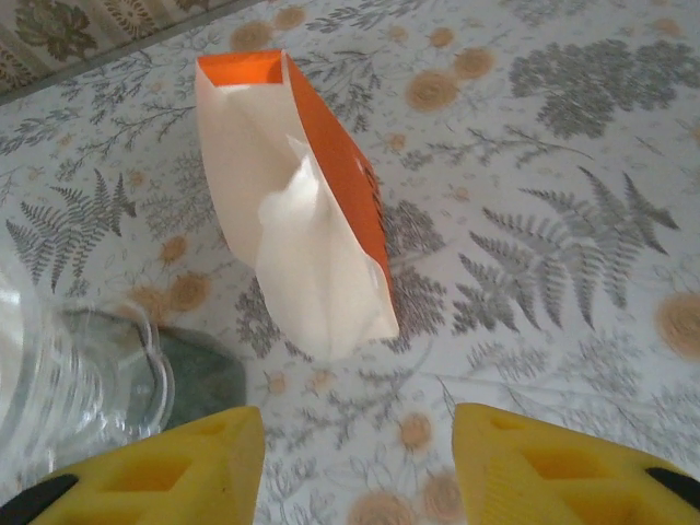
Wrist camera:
Please report the distance between the lens and the flowered table cover @ (526, 128).
[1] 31.1 cm [2] 18.5 cm
[1] 31.1 cm
which direction should the robot hand go, and how much, to face the flowered table cover @ (526, 128) straight on
[1] left by 12.8 cm, up by 2.9 cm [2] left by 12.8 cm, down by 2.9 cm [3] right by 12.8 cm, up by 2.9 cm [4] right by 12.8 cm, down by 2.9 cm
[3] right by 12.8 cm, up by 2.9 cm
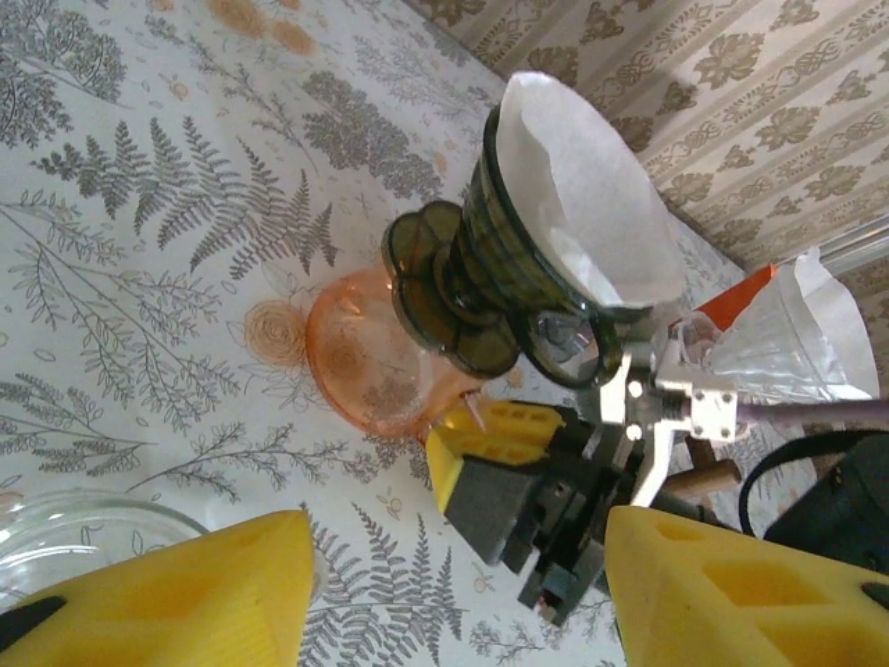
Please report the distance between the lens and the thin white paper coffee filter @ (585, 198).
[1] 31.3 cm [2] 20.9 cm
[2] 20.9 cm
which direction should the robot hand go, and how much, to face the thin white paper coffee filter @ (585, 198) straight on
[1] right by 5.0 cm, down by 2.8 cm [2] left by 5.0 cm, down by 2.8 cm [3] right by 5.0 cm, up by 2.8 cm [4] left by 5.0 cm, up by 2.8 cm
[3] right by 5.0 cm, up by 2.8 cm
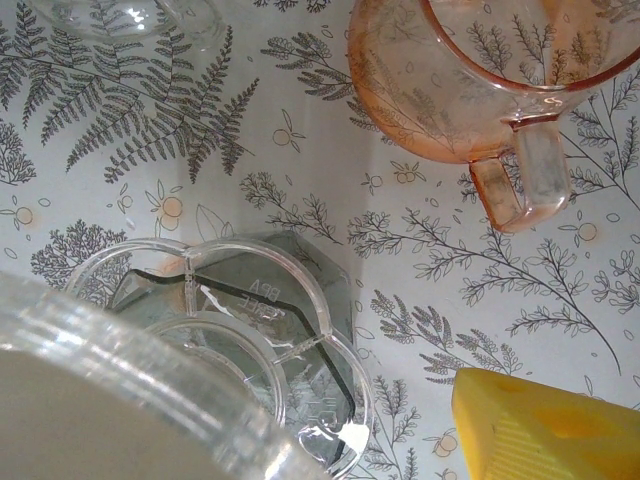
Please report the distance between the lens and the handle @ (536, 140).
[1] 12.1 cm [2] 5.6 cm [3] 25.8 cm [4] 2.6 cm
[1] 12.1 cm
which direction should the robot hand go, and how much, to face the handle @ (536, 140) straight on
[1] right by 6.6 cm, up by 4.9 cm [2] left by 6.6 cm, down by 4.9 cm [3] right by 6.6 cm, down by 4.9 cm [4] left by 6.6 cm, up by 4.9 cm
[1] right by 6.6 cm, up by 4.9 cm
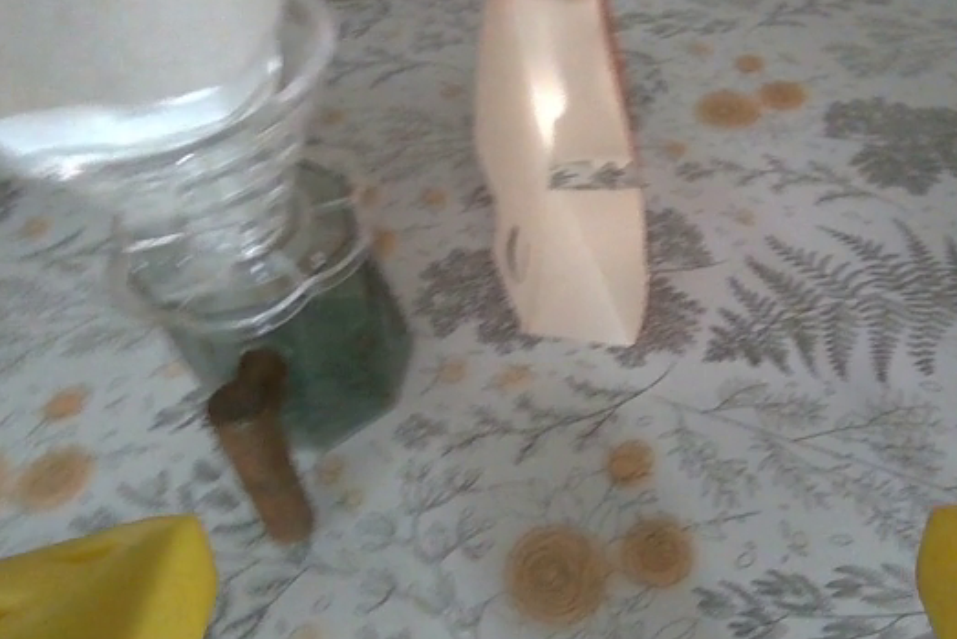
Please report the distance between the lens and the flowered table cover @ (672, 522).
[1] 28.9 cm [2] 19.7 cm
[1] 28.9 cm
